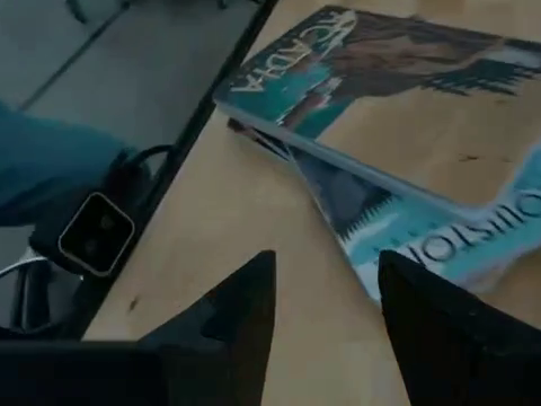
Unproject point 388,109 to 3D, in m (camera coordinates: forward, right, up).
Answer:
(0.228, 0.075, 0.059)

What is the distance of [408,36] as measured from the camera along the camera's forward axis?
274mm

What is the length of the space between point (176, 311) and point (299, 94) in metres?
0.17

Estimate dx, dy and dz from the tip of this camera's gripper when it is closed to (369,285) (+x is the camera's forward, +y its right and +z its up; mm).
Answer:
(68, 31, -21)

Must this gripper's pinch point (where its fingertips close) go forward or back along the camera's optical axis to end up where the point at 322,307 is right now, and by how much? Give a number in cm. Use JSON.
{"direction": "forward", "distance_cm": 9.0}

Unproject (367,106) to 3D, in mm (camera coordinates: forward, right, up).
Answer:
(236, 64, 63)

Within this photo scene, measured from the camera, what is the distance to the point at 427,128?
20.9 centimetres

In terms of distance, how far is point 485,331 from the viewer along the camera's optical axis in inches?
2.35

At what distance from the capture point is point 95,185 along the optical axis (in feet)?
0.82

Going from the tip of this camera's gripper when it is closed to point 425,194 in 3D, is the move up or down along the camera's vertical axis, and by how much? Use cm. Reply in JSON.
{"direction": "up", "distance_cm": 2.3}

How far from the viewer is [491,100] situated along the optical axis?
207 millimetres

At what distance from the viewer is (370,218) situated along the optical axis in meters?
0.20

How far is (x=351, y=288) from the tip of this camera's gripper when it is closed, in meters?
0.10

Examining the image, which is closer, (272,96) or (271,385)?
(271,385)

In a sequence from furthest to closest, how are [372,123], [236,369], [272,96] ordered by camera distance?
[272,96] > [372,123] > [236,369]

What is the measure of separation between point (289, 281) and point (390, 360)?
0.228 feet

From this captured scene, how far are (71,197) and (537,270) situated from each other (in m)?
0.27

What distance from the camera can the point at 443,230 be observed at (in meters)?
0.18

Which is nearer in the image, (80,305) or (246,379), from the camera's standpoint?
(246,379)

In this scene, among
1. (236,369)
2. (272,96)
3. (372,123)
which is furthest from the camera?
(272,96)

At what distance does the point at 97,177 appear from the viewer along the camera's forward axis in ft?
0.85

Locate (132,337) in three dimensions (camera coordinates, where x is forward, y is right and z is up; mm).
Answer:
(223, -82, -80)

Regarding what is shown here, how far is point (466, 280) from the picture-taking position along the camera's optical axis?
0.537 ft

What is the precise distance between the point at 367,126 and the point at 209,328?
0.19 meters

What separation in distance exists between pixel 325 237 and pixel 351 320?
0.05 metres

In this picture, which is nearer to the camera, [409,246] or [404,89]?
[409,246]

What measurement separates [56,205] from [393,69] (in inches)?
9.43
